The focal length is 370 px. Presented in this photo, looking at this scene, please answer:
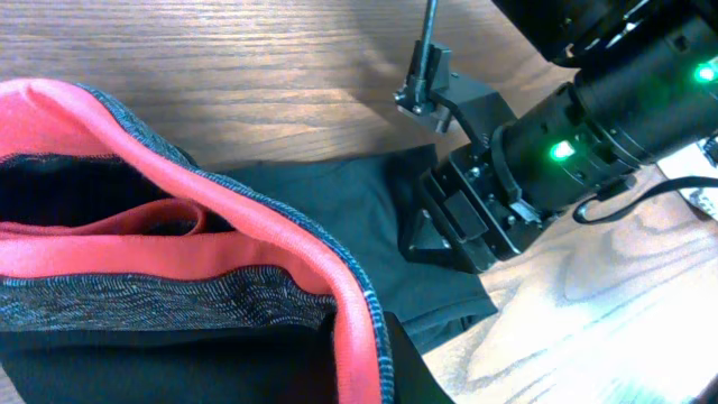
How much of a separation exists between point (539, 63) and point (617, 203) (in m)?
0.191

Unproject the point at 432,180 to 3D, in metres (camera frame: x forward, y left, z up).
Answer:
(0.213, -0.041, 0.013)

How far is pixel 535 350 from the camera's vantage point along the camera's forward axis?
1.052 feet

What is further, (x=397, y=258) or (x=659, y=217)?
(x=659, y=217)

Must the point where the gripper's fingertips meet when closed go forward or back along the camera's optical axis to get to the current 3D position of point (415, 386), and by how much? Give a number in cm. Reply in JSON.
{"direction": "back", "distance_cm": 3.7}

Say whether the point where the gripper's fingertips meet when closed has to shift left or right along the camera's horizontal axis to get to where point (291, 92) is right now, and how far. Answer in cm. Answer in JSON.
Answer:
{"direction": "left", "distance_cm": 5.5}

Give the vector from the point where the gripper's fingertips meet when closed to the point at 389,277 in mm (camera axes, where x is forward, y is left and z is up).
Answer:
(181, -22, -23)

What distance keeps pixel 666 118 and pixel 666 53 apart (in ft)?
0.084

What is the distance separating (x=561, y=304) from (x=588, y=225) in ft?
0.326

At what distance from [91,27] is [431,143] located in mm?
270

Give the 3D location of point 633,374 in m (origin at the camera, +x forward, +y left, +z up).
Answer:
(0.362, -0.273, -0.172)

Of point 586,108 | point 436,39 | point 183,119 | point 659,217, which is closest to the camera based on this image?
point 586,108

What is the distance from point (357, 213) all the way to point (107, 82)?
0.627ft

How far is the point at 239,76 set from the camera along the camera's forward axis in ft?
0.905

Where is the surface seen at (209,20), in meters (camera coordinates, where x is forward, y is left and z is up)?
(0.278, 0.117, 0.140)

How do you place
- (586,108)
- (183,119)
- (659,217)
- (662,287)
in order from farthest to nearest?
(659,217), (662,287), (183,119), (586,108)

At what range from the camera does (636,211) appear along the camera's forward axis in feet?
1.435

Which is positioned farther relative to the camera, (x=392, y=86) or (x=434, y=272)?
(x=392, y=86)

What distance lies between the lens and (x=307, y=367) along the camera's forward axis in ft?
0.215

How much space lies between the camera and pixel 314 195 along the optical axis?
0.891 feet

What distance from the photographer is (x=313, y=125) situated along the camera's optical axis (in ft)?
0.955

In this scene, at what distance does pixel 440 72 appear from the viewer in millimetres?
215

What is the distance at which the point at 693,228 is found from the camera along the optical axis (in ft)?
1.573

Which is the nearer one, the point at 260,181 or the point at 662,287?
the point at 260,181

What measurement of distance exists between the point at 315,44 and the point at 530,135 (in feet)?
0.678

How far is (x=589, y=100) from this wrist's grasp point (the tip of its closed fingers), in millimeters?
143

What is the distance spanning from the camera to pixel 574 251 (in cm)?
37.6
